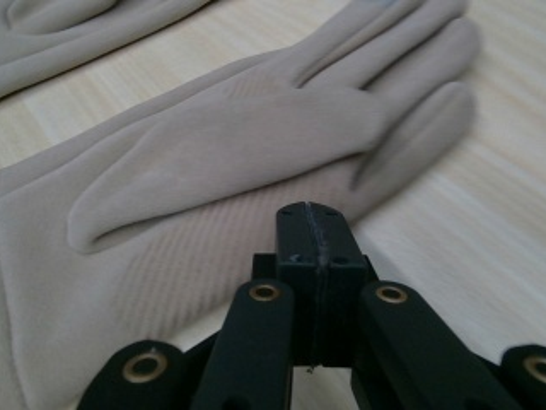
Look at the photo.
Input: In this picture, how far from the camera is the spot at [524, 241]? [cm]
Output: 11.7 centimetres.
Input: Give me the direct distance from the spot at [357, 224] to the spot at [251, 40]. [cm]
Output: Around 10.0 centimetres.
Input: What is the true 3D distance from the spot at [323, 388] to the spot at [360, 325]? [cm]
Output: 3.2 centimetres
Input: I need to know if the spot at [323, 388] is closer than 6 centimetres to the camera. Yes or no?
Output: no
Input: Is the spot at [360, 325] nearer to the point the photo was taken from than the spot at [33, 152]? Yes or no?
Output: yes
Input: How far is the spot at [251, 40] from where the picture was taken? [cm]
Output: I'd estimate 16.4 centimetres.
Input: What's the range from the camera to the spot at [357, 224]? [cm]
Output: The camera is 11.6 centimetres from the spot at [357, 224].
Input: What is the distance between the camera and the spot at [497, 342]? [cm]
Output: 10.5 centimetres, roughly.
